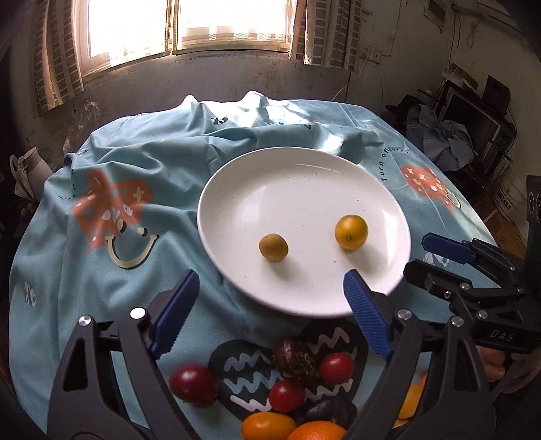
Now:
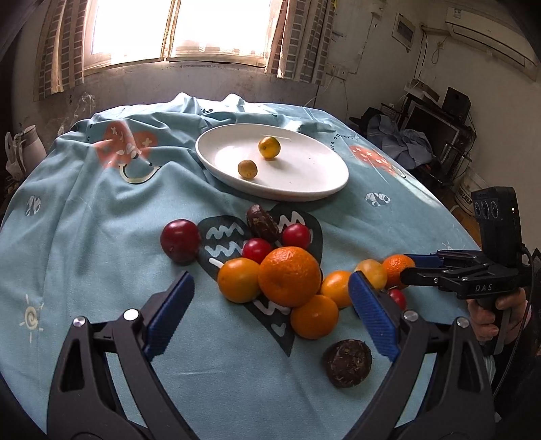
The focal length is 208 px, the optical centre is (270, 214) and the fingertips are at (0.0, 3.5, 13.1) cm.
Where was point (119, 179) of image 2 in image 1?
[108, 267]
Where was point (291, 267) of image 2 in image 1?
out of view
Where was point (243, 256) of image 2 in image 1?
[270, 401]
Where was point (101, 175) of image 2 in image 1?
[87, 260]
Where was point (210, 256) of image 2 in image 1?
[231, 392]
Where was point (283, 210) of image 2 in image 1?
[323, 328]
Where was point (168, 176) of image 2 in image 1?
[167, 263]
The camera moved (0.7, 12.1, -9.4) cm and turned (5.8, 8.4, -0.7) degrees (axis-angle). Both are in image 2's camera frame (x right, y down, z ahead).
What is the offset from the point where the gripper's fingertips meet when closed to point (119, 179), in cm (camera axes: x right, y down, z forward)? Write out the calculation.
In image 1: (108, 267)
Lens distortion: too large to triangulate
Depth: about 23.0 cm
Right of the camera: about -21.0 cm
Down from the camera: about -4.9 cm
Offset = (right, down, depth) - fingertips = (-21.0, -4.9, 23.0) - (0.0, 3.5, 13.1) = (-21.0, -8.4, 9.9) cm
Is that point where the fingertips would close? no
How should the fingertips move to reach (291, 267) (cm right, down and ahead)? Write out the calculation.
In image 1: out of view, so can't triangulate
Depth: about 13.7 cm
Right of the camera = (x - centre x) * depth / focal length = (291 - 270) * 13.7 / 208 = 1.4 cm
Down from the camera = (y - centre y) * depth / focal length = (267 - 214) * 13.7 / 208 = 3.5 cm
Offset = (right, down, depth) - fingertips = (1.4, 3.5, 13.7) - (0.0, 3.5, 13.1) = (1.4, 0.0, 0.6) cm
Is that point where the fingertips would close? maybe
